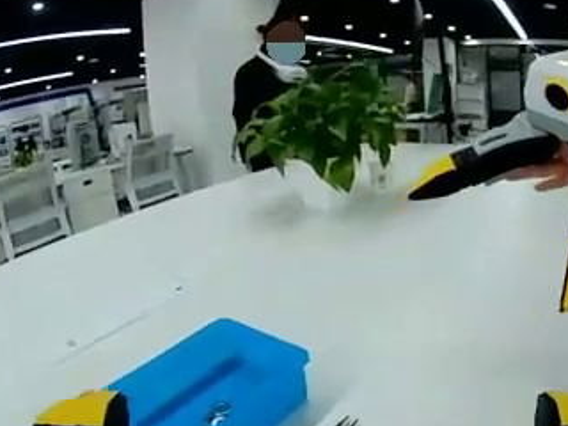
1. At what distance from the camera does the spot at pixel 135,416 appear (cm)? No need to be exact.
30 centimetres
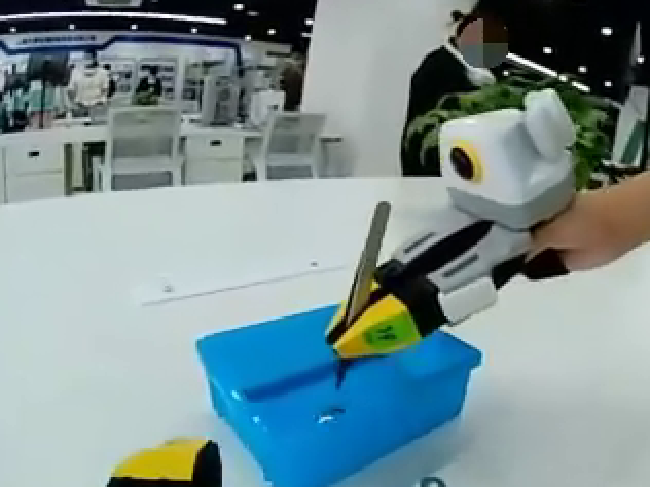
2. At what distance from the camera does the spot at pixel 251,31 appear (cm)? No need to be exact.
588 centimetres
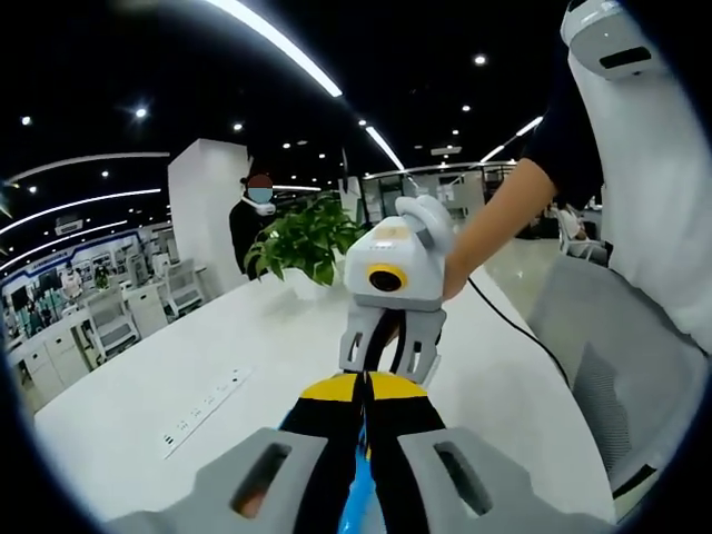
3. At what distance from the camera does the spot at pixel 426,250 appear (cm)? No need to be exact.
16 centimetres
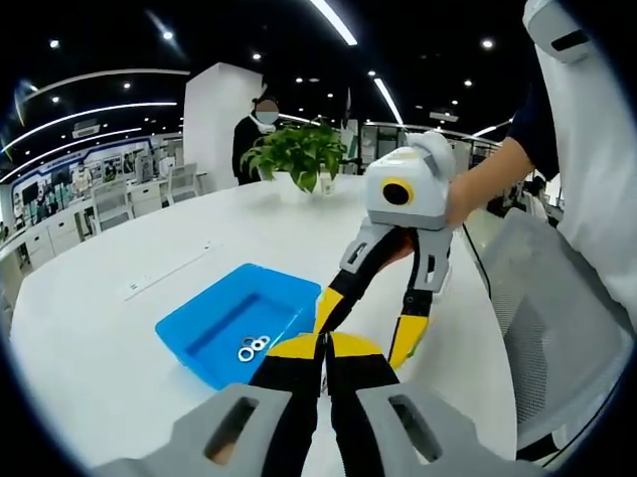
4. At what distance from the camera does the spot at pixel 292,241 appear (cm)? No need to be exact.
49 centimetres
